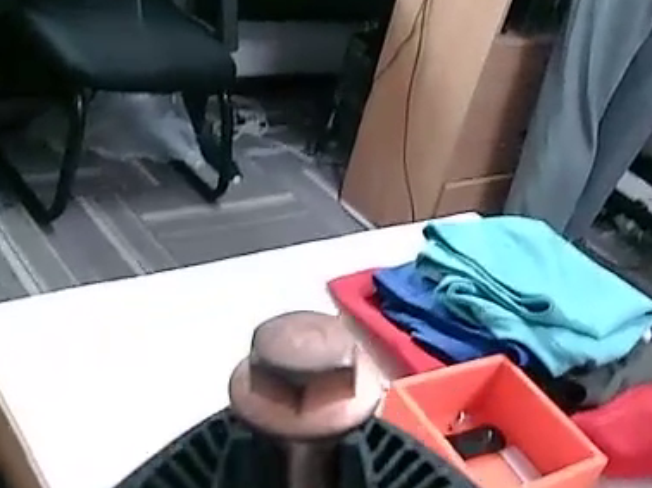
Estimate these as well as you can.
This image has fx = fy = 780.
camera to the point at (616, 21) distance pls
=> The camera is 154 cm from the point at (616, 21).
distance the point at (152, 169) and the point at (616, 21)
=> I get 112 cm.
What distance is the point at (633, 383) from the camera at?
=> Close to 57 cm.
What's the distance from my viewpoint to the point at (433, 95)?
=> Looks like 183 cm.
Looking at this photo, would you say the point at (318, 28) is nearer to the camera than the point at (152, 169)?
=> No
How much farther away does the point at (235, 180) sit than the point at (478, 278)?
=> The point at (235, 180) sits 146 cm further back.
